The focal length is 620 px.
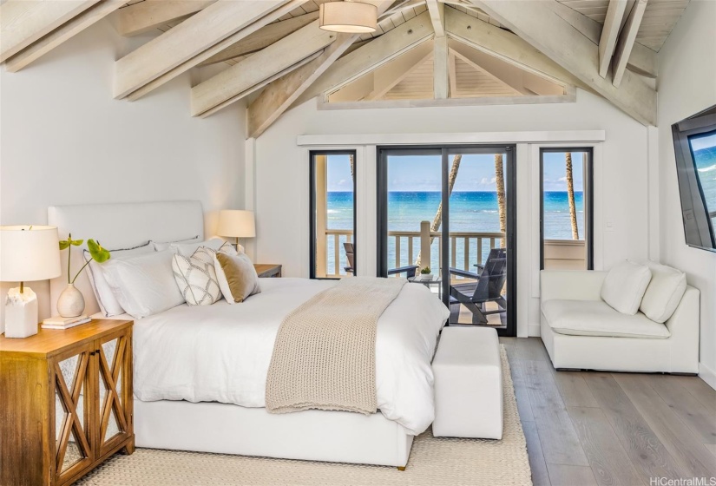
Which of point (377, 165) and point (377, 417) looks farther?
point (377, 165)

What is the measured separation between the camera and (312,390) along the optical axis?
9.86ft

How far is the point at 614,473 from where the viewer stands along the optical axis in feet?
9.57

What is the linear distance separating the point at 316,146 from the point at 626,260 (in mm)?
3126

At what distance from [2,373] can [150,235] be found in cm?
178

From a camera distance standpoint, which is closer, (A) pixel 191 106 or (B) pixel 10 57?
(B) pixel 10 57

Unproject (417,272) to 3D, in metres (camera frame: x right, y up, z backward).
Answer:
(0.60, -0.30, -6.21)

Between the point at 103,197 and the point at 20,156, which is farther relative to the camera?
the point at 103,197

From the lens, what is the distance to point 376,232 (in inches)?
245

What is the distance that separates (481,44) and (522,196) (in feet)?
4.93

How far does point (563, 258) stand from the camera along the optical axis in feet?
19.7

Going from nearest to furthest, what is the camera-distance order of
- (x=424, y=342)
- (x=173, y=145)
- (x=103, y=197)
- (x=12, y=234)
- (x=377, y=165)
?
1. (x=12, y=234)
2. (x=424, y=342)
3. (x=103, y=197)
4. (x=173, y=145)
5. (x=377, y=165)

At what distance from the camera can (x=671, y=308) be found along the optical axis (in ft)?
14.9

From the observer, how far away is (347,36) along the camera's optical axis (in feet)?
16.6

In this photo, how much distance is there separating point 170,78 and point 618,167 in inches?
160

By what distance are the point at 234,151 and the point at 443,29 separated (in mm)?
2336

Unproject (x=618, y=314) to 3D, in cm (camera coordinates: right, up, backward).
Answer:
(200, -55, -476)

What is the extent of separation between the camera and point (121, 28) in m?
4.12

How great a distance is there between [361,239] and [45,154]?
11.0 ft

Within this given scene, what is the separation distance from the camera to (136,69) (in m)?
4.06

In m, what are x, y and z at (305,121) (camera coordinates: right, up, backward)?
(-0.55, 1.25, -6.37)

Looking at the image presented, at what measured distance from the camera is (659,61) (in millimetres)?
5395

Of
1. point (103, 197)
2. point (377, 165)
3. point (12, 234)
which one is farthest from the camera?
point (377, 165)
